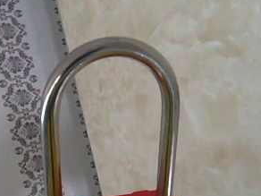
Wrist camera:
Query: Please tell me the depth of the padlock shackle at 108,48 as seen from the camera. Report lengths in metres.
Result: 0.075 metres from the camera.
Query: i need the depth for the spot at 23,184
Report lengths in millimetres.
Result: Somewhere near 585 millimetres.
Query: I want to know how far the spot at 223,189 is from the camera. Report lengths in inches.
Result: Roughly 13.9 inches.
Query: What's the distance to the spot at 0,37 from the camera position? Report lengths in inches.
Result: Depth: 23.9 inches.
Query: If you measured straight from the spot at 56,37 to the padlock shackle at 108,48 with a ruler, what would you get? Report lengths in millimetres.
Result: It's about 615 millimetres.
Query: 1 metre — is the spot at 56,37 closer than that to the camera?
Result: Yes
